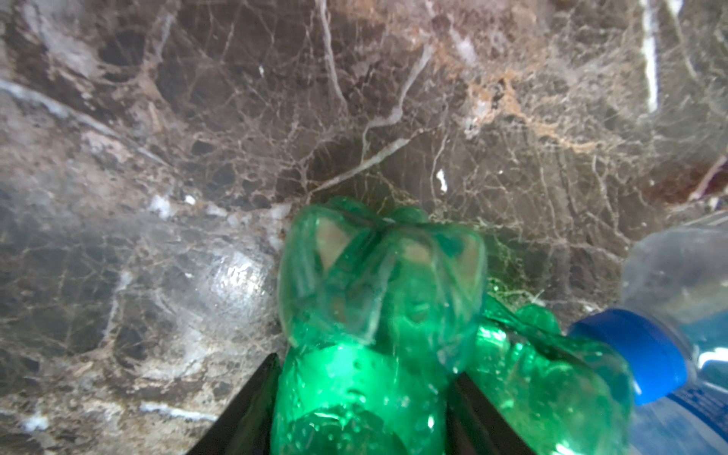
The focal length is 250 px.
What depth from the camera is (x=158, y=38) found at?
0.09m

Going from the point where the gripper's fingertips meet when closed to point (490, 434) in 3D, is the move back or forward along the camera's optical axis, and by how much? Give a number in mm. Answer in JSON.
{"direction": "back", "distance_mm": 40}

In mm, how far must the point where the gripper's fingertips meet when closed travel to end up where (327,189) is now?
65

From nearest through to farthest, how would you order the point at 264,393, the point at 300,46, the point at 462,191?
the point at 264,393 < the point at 300,46 < the point at 462,191

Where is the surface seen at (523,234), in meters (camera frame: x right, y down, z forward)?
(0.081, 0.006, 0.124)

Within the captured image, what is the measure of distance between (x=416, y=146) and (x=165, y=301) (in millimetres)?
121

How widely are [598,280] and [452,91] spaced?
0.12m

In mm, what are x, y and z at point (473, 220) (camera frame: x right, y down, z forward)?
(54, 0, 119)

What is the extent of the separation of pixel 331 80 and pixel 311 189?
4.0cm

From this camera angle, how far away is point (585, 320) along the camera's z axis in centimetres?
10.7

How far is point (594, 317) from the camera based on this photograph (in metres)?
0.11

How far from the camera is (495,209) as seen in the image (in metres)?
0.12

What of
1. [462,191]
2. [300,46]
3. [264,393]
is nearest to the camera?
[264,393]

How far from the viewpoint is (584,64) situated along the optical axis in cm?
11.2

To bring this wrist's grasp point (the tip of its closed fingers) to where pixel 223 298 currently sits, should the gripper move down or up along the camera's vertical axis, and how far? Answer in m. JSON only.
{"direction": "up", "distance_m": 0.019}

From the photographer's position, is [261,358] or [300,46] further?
[261,358]

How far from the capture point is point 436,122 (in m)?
0.11

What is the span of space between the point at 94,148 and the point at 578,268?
8.62 inches

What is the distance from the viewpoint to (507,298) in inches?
5.12

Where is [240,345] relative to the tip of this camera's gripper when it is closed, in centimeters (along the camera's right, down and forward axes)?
(-5.2, 0.2, 1.9)

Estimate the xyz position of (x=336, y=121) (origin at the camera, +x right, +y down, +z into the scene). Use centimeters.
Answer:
(-0.9, -3.7, 10.2)

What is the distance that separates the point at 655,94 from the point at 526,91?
0.07 meters

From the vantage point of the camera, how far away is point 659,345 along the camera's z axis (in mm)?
93

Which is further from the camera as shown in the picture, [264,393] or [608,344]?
[608,344]

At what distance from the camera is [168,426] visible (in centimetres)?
11.6

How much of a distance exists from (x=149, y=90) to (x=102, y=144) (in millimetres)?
25
